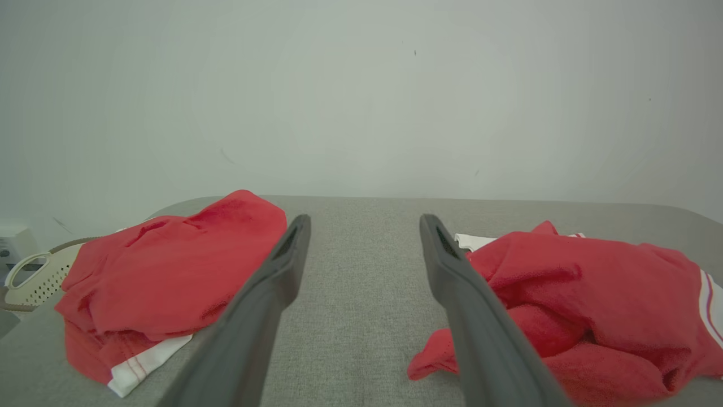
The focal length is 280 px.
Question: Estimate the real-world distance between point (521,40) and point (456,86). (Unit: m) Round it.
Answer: It comes to 0.15 metres.

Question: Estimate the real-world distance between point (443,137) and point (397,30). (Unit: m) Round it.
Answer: It comes to 0.23 metres.

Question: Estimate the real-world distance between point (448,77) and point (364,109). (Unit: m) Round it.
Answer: It comes to 0.18 metres.

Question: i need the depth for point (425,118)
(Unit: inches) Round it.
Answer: Approximately 23 inches.

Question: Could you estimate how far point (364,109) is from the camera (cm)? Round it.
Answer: Estimated at 57 centimetres.

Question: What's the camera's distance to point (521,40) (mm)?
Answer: Around 530 millimetres.

